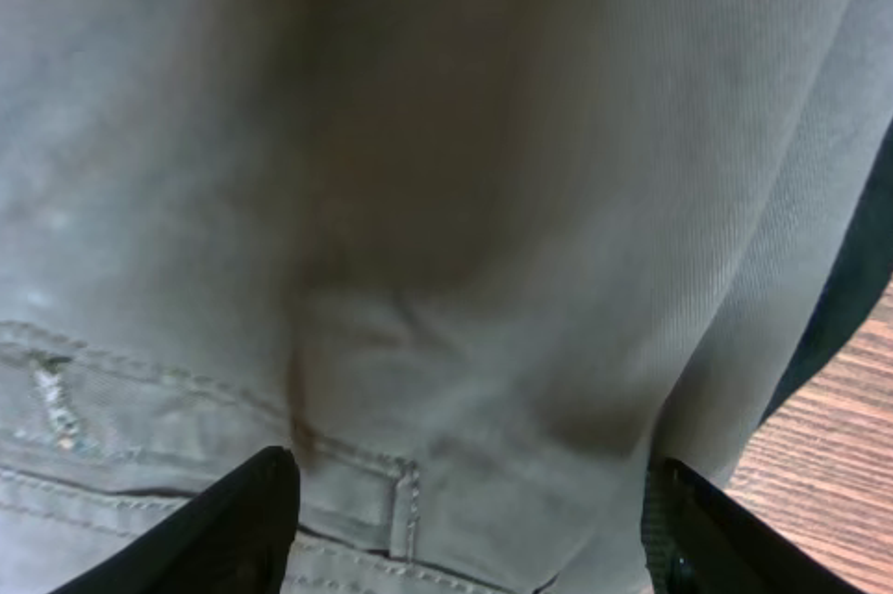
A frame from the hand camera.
<question>Can you see if the grey cloth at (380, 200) is left of the fingertips? Reply YES or NO.</question>
<answer>YES</answer>
<question>What's the forward offset of the grey cloth from the fingertips along the tool axis (cm)? Leave out the unit.</question>
<answer>1.5</answer>
<question>Where is the grey cloth vertically relative to where my hand is pointing, in the wrist camera image (cm)? Leave out the unit. Use signs: + is down.</question>
<answer>-4.1</answer>
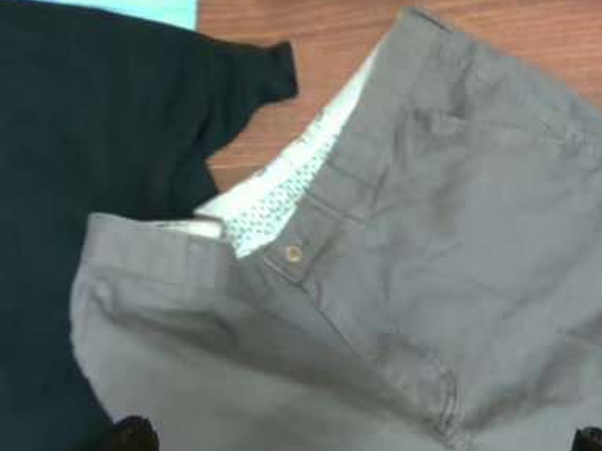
<question>Can you see if the grey cloth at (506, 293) is left of the fingertips? Reply YES or NO.</question>
<answer>NO</answer>
<question>What's the forward offset of the grey cloth from the fingertips along the tool axis (cm)? Leave out the unit.</question>
<answer>32.0</answer>
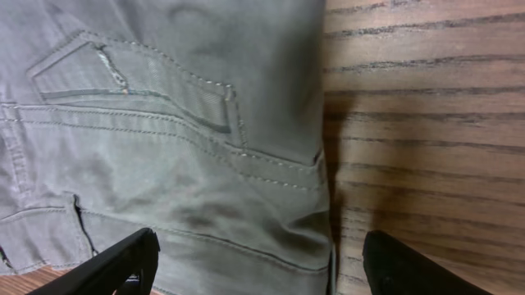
<question>Can you see if the grey cloth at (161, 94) is left of the fingertips? Reply YES or NO.</question>
<answer>YES</answer>
<question>What's the forward offset of the grey cloth from the fingertips along the tool axis (cm)? Leave out the unit.</question>
<answer>4.4</answer>
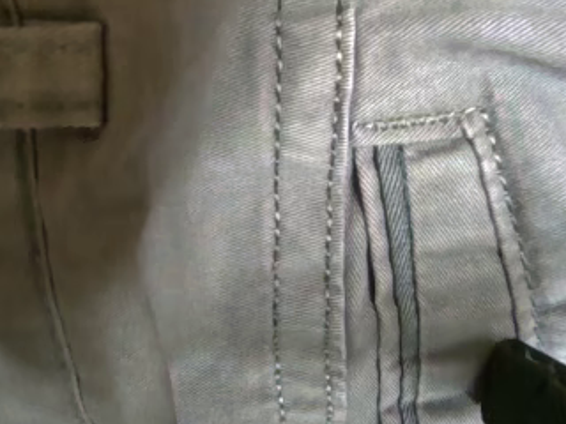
<question>Can you see if the welt pocket at (9, 76) is left of the fingertips? Reply YES or NO.</question>
<answer>YES</answer>
<question>What's the forward offset of the welt pocket at (9, 76) from the fingertips along the tool axis (cm)? Leave out the unit.</question>
<answer>0.7</answer>
